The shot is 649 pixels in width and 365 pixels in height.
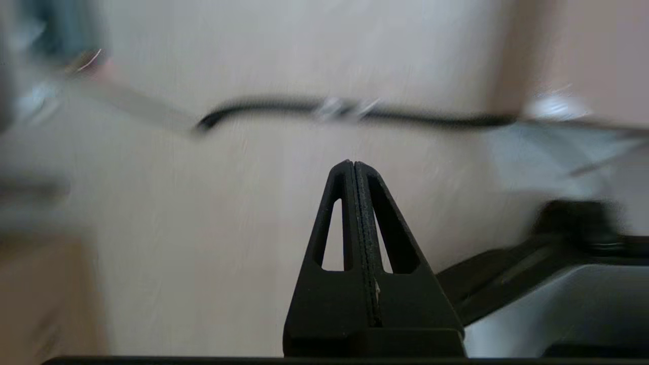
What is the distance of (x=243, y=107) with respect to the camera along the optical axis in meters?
0.593

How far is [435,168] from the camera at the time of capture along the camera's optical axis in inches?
22.68

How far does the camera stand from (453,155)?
56.7cm

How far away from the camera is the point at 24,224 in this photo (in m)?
0.693

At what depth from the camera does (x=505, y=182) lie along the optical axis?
569mm

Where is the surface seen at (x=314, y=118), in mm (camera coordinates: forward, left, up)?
(581, 16, 120)

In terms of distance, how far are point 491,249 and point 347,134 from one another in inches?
13.11

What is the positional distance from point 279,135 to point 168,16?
0.276 m

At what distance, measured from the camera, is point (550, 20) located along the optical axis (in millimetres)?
398

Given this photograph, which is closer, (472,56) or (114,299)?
(472,56)

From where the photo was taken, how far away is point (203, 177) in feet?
2.109

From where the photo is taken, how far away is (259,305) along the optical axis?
704 millimetres

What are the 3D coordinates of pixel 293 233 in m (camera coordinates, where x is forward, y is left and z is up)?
(0.649, 0.058, -0.091)

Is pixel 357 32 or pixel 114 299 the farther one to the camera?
pixel 114 299

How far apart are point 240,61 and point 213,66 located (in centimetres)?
5.2

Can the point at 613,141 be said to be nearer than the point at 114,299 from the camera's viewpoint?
Yes

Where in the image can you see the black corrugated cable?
(304, 109)

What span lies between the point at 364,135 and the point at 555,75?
0.924ft
